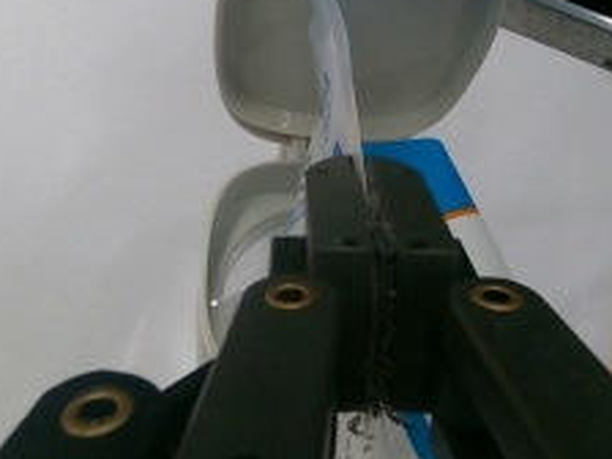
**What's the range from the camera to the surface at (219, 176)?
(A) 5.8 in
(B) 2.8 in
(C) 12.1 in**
C

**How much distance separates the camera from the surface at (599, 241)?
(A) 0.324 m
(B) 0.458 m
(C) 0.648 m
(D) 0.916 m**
A

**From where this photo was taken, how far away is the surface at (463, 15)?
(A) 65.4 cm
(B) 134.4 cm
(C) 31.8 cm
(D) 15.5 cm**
D

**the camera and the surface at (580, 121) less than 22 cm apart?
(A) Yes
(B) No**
B

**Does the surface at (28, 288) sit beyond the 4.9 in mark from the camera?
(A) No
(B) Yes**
B

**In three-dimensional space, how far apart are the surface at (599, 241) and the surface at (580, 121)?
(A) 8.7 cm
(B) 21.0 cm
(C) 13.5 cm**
A

